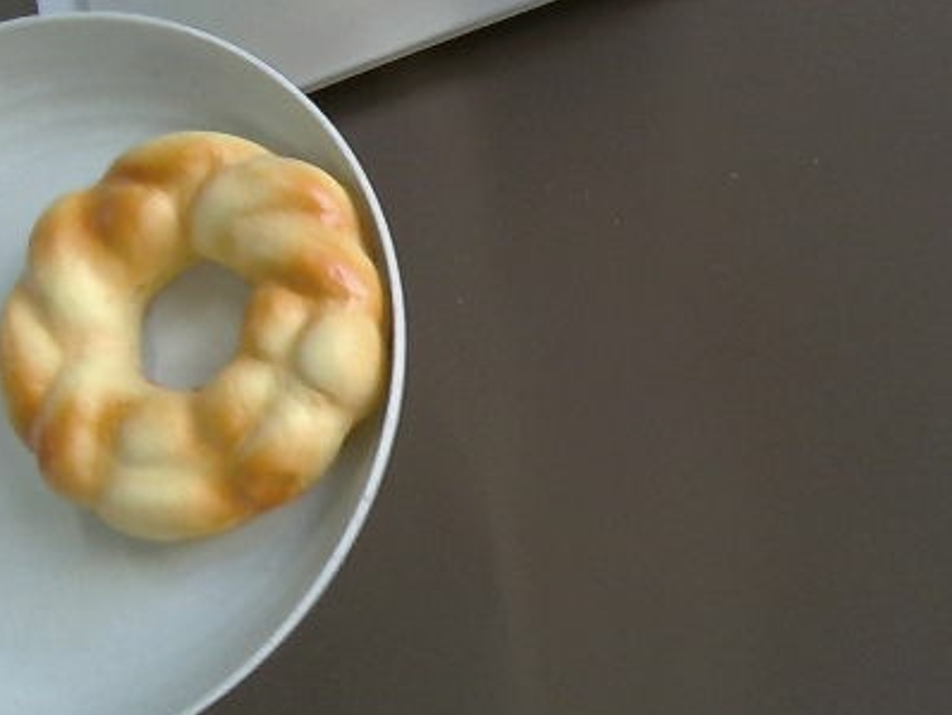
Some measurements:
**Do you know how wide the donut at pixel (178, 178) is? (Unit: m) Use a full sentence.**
The breadth of the donut at pixel (178, 178) is about 0.09 m.

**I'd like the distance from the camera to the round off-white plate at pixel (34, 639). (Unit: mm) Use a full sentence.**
From the lens, the round off-white plate at pixel (34, 639) is about 258 mm away.

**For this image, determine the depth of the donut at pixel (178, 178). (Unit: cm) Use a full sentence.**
The z-distance from the camera to the donut at pixel (178, 178) is 26 cm.

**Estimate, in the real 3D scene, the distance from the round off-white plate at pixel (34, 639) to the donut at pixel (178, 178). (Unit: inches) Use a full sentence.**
distance from the round off-white plate at pixel (34, 639) to the donut at pixel (178, 178) is roughly 4 in

